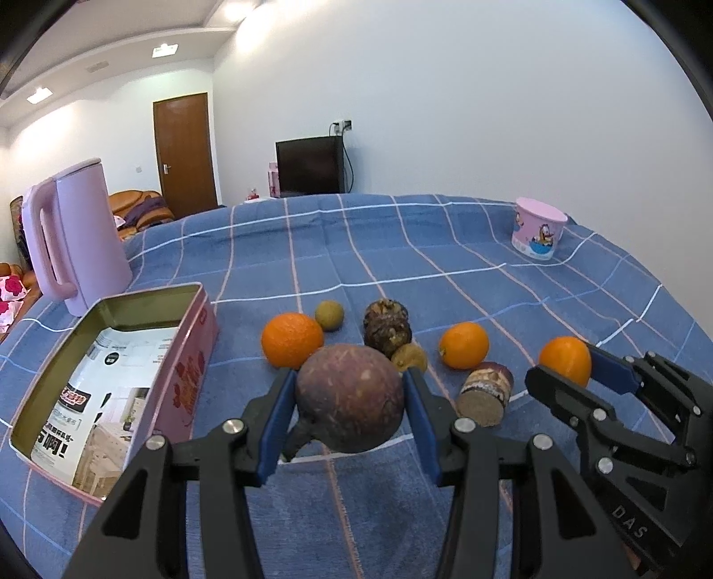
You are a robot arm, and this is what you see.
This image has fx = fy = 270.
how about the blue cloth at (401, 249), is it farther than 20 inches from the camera no
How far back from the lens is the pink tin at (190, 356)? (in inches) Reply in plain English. About 6.8 inches from the camera.
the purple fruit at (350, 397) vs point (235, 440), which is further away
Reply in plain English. My answer is the purple fruit at (350, 397).
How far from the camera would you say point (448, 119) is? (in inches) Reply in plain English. I'd estimate 39.2 inches.
